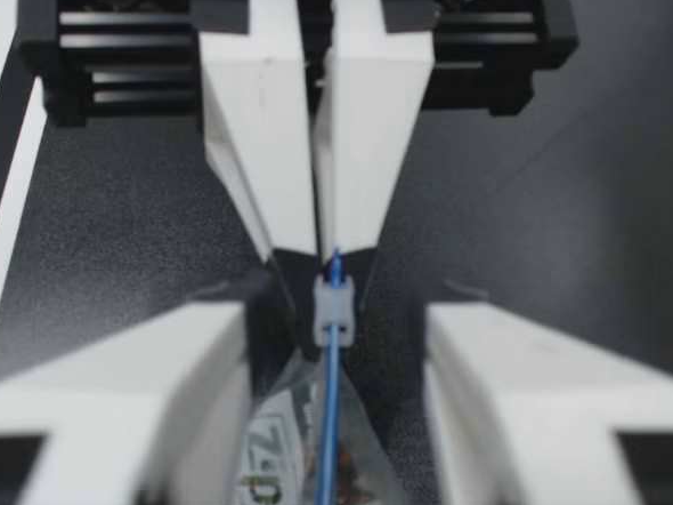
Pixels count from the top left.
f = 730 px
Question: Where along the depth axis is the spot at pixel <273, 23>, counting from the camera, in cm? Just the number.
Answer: 15.4

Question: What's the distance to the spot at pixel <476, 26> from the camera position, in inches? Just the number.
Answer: 7.1

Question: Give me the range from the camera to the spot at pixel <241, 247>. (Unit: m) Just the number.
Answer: 0.319

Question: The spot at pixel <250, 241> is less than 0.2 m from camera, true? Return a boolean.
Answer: false

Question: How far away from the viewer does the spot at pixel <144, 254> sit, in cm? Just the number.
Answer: 31.3

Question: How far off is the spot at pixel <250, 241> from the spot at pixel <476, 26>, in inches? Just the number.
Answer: 6.6

